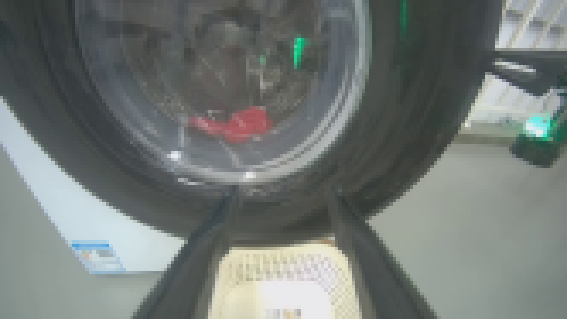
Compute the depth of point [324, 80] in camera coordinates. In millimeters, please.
approx. 320 millimetres
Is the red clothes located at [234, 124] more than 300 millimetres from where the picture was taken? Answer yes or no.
yes
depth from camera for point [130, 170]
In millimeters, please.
approx. 295 millimetres
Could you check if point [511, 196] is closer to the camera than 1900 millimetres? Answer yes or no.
yes
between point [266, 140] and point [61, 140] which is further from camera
point [266, 140]
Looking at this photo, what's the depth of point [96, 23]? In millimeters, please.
approx. 231 millimetres
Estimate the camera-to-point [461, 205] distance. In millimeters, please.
approx. 898 millimetres
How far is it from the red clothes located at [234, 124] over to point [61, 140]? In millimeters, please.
approx. 235 millimetres
